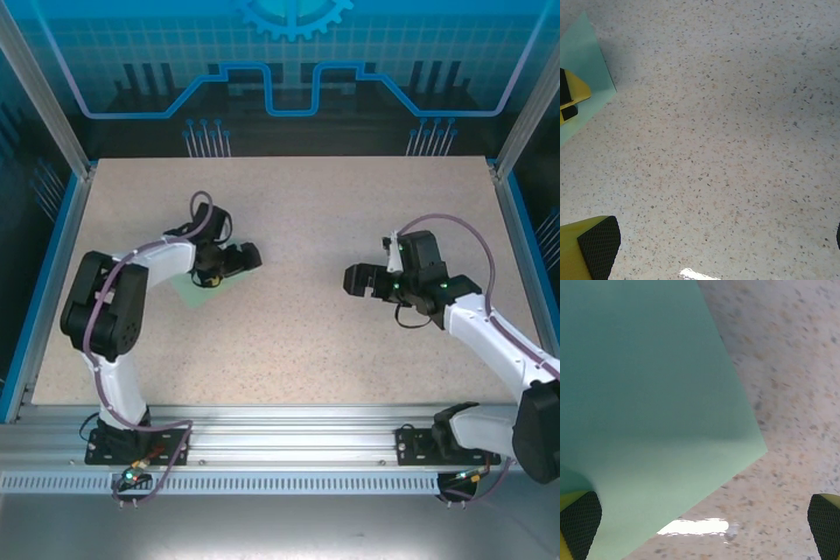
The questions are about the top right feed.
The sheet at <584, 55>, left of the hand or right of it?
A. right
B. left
B.
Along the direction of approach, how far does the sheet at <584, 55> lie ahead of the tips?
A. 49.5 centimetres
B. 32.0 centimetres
B.
